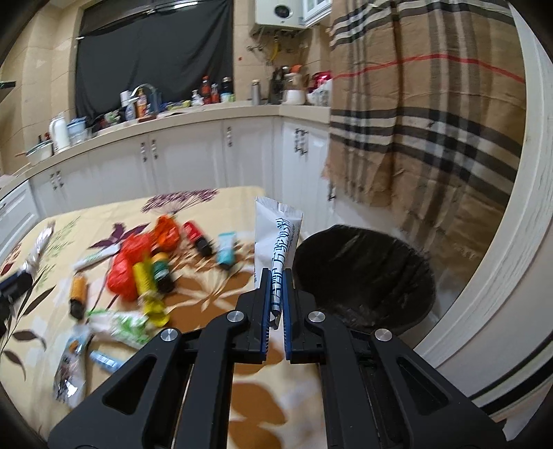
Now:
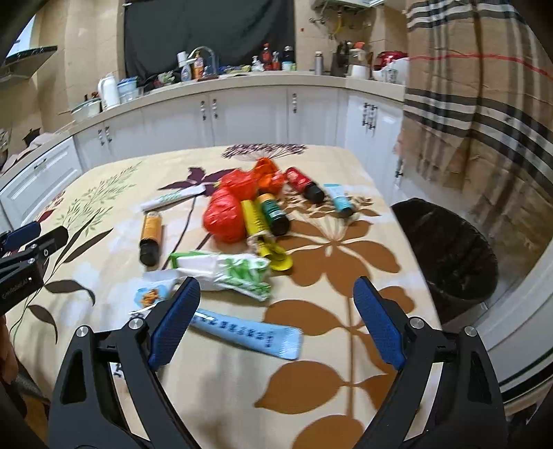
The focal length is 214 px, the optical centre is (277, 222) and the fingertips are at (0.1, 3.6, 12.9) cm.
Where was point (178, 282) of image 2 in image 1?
[90, 335]
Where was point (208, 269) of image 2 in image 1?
[107, 325]
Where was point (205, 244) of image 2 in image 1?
[114, 302]
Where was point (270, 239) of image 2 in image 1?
[154, 298]
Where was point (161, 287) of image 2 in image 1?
[81, 338]
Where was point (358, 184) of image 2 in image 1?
[253, 230]
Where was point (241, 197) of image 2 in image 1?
[134, 260]
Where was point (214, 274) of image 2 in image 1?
[110, 329]
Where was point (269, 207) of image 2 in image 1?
[156, 268]
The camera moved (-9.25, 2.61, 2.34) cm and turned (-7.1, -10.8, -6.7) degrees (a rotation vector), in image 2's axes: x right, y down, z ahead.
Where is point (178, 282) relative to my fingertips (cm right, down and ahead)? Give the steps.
Match in image 1: (90, 335)
Lens distortion: too large to triangulate
Depth ≈ 15.7 cm
Right of the camera ≈ -8.1 cm
Down from the camera ≈ 4.9 cm
From the fingertips = (right, down, depth) - fingertips = (-8.1, 4.9, 15.7) - (0.1, 3.6, 12.9) = (-8.2, 1.3, 2.8) cm
Would closing now pinch that exact spot? no
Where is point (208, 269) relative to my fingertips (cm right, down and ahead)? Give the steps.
Match in image 1: (107, 325)
Lens distortion: too large to triangulate
Depth ≈ 15.8 cm
Right of the camera ≈ -5.4 cm
Down from the camera ≈ 3.7 cm
From the fingertips = (right, down, depth) - fingertips = (-5.4, 3.7, 15.8) - (0.1, 3.6, 12.9) = (-5.5, 0.1, 2.9) cm
Would closing now pinch that exact spot? no
